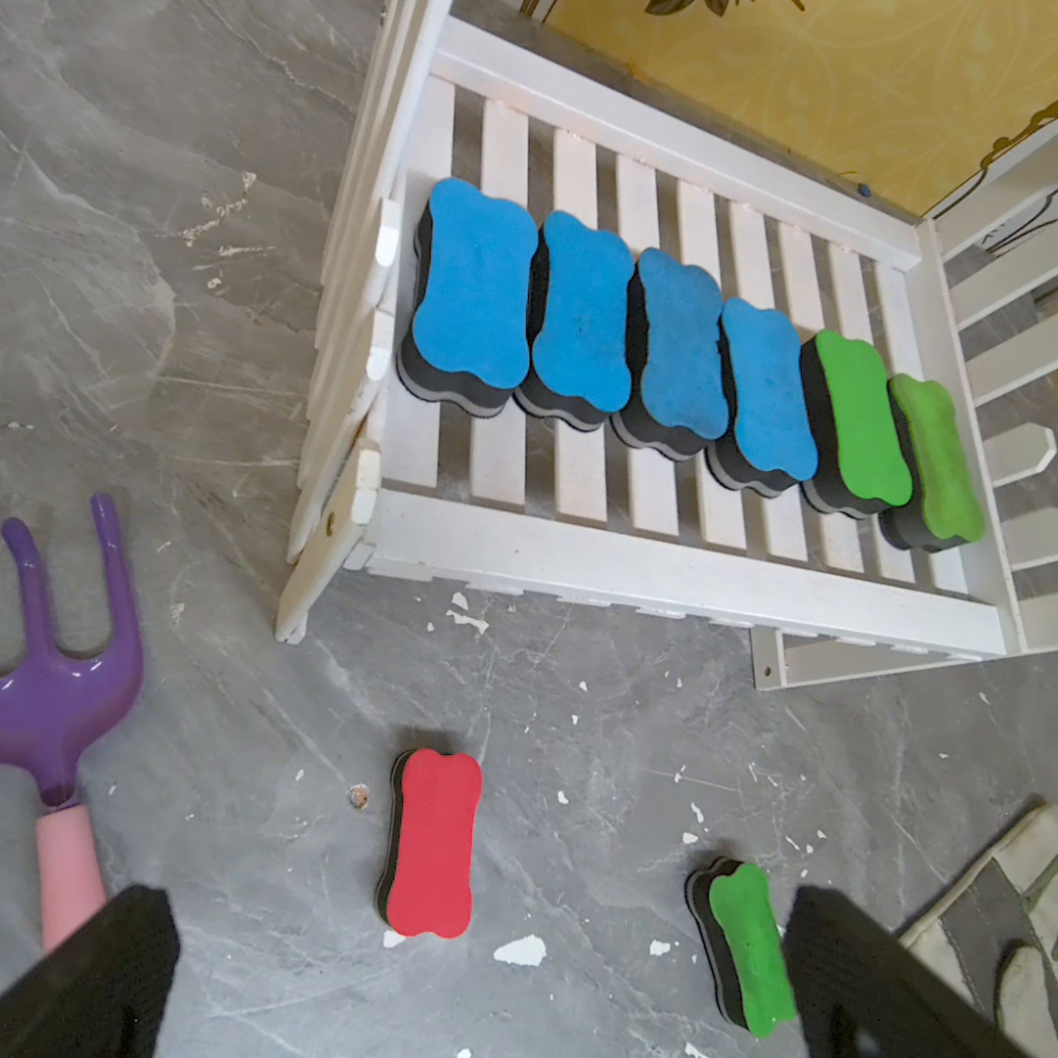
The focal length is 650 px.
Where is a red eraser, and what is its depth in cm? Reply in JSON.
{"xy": [429, 862], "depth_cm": 28.2}
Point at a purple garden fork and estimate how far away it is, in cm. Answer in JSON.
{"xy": [31, 716], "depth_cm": 25.5}
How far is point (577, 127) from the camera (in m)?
0.28
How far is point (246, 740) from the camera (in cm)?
28.8
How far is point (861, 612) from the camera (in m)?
0.25
